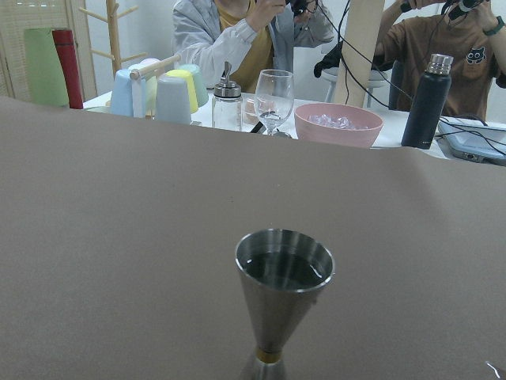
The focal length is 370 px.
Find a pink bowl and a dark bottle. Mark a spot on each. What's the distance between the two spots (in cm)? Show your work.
Pink bowl: pixel (310, 131), depth ~ 75.6 cm
Dark bottle: pixel (435, 83), depth ~ 84.2 cm
Offset across the image ~ 32.4 cm
Depth offset = 84.2 - 75.6 = 8.6 cm
Total distance = sqrt(offset across the image**2 + depth offset**2) = sqrt(32.4**2 + 8.6**2) = 33.5 cm
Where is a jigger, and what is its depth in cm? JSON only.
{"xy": [285, 267], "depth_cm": 19.2}
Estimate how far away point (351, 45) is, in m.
1.10
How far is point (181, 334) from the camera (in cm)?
27.0
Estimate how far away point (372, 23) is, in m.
1.06
